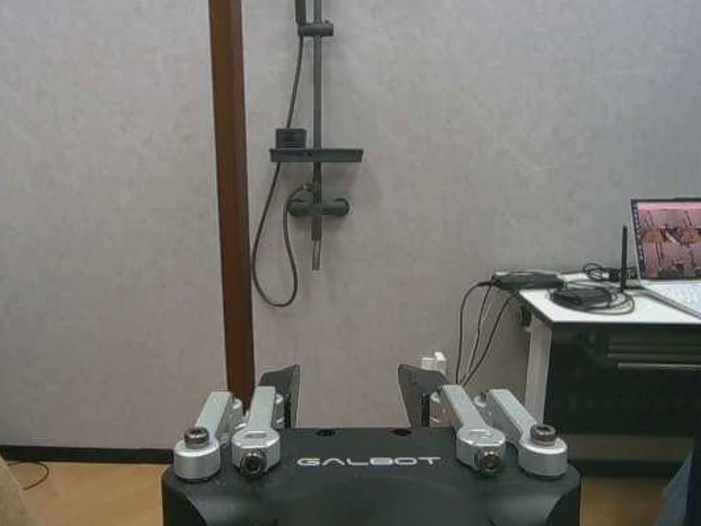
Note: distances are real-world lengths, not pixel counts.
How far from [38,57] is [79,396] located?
1.172 meters

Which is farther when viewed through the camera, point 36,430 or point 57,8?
point 36,430

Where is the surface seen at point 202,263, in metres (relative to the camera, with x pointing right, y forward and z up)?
(-0.503, 1.740, 0.000)

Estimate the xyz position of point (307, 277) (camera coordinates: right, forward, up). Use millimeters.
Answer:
(-145, 1753, -49)

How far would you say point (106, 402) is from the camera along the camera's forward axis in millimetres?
1846

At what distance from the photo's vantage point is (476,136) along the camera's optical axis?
166.0 centimetres

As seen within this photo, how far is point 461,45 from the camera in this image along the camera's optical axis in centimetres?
160.5

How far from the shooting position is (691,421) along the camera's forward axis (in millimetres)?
1625

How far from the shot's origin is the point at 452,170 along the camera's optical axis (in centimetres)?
168.2

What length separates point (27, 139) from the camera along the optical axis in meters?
1.658

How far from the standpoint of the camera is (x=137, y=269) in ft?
5.727

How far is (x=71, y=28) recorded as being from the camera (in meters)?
1.589

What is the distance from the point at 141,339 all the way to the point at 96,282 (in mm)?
250

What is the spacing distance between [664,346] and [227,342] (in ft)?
3.417

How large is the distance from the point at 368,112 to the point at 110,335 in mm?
1175

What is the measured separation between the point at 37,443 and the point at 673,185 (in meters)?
2.401

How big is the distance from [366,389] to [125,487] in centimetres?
90.4

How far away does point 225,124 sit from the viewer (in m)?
0.807

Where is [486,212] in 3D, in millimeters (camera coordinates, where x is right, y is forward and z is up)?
(442, 1709, 163)
